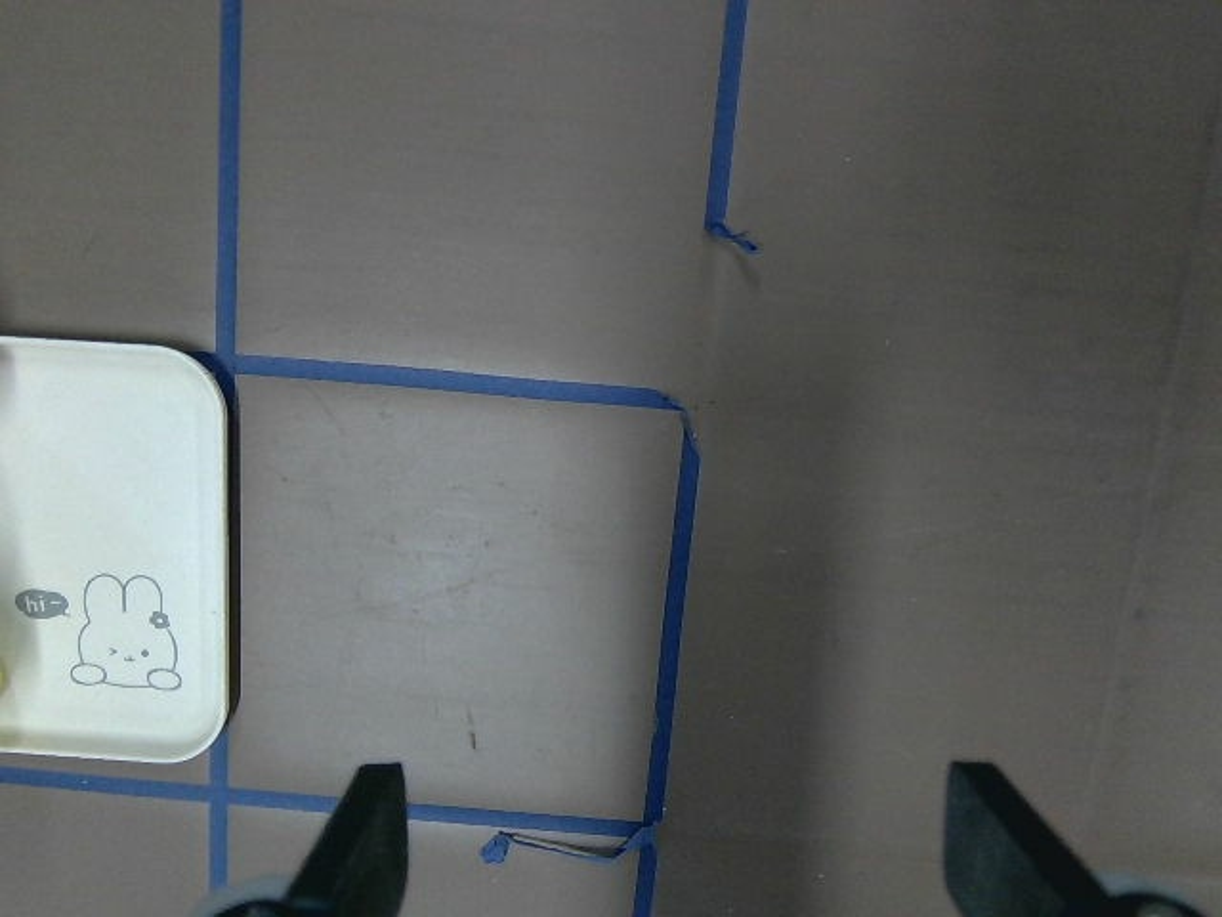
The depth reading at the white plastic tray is 0.462 m.
